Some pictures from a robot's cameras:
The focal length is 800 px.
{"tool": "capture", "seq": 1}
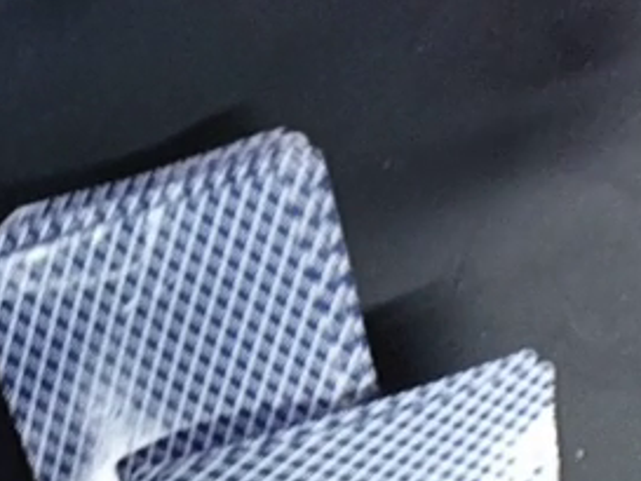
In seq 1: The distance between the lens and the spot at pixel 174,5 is 164 mm.
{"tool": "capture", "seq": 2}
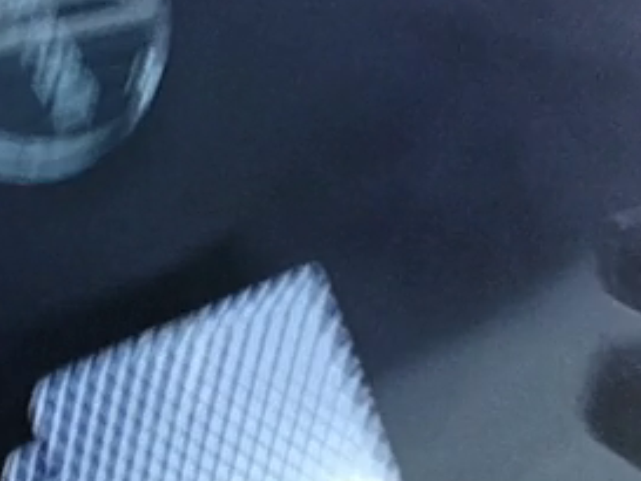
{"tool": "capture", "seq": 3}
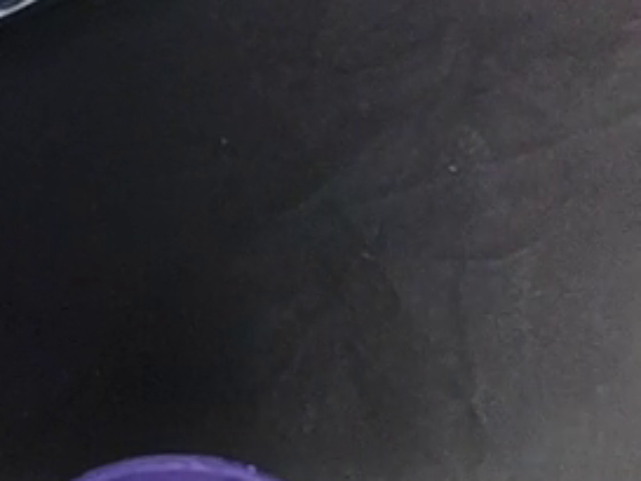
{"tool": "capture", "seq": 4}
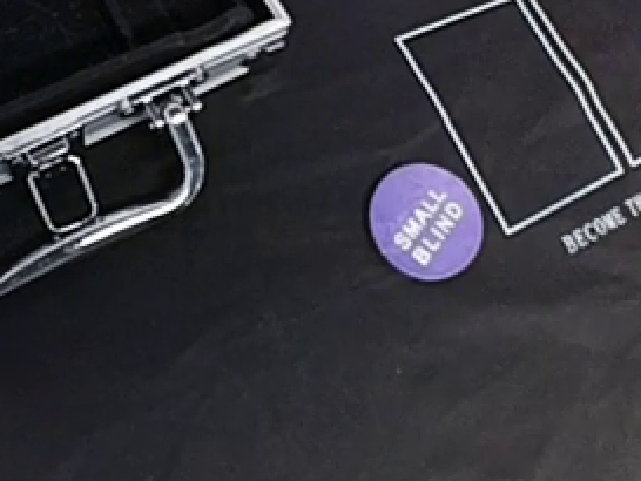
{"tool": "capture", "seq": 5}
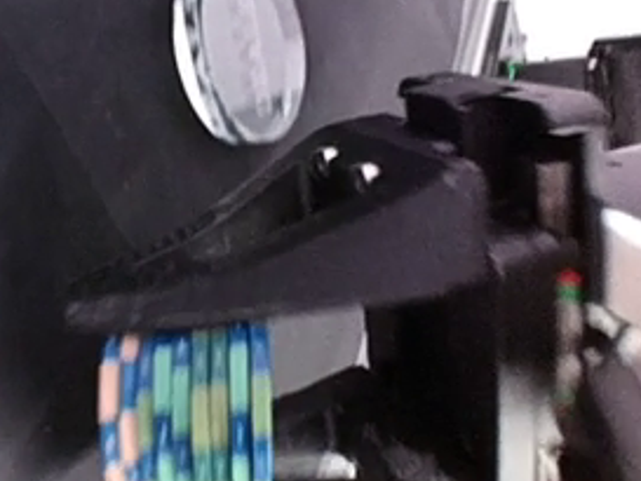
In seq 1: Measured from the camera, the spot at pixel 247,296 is 143 mm away.
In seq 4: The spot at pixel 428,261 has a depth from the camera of 307 mm.
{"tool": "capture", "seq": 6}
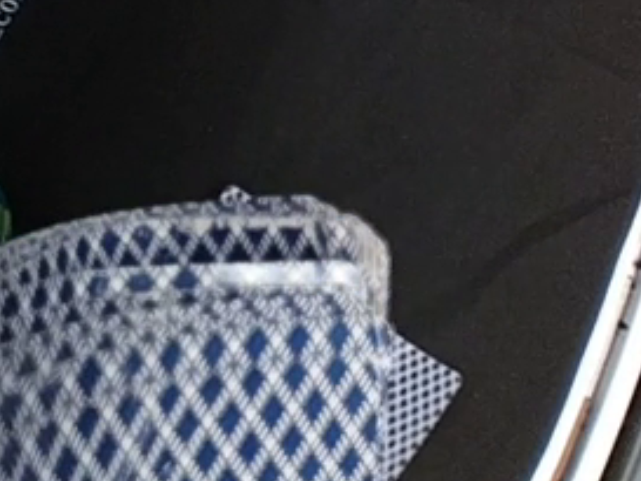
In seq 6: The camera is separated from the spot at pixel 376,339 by 74 mm.
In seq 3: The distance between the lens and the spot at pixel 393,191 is 133 mm.
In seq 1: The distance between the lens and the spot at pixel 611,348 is 210 mm.
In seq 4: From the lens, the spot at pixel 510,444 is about 297 mm away.
